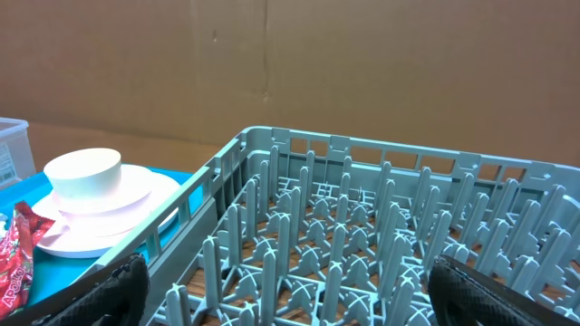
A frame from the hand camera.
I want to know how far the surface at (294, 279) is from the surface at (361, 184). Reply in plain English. The surface at (294, 279) and the surface at (361, 184) sit about 21.0 cm from each other.
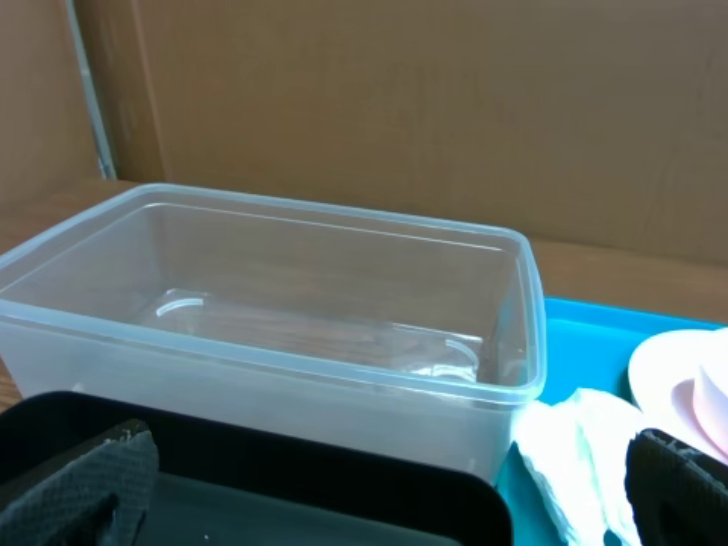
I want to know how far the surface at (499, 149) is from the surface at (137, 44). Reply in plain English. The surface at (499, 149) and the surface at (137, 44) sit about 47.4 cm from each other.
